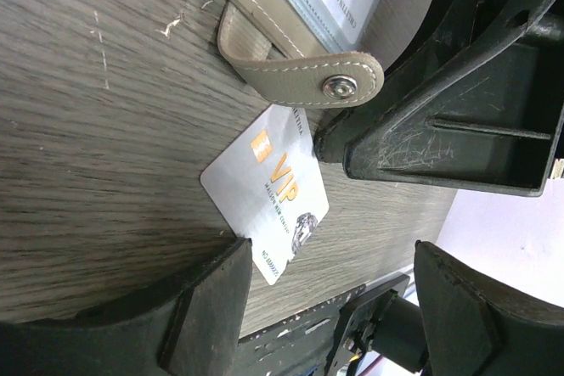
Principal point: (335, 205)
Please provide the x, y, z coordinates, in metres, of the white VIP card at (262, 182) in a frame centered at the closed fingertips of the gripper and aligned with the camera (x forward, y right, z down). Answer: (-0.004, -0.027, -0.027)
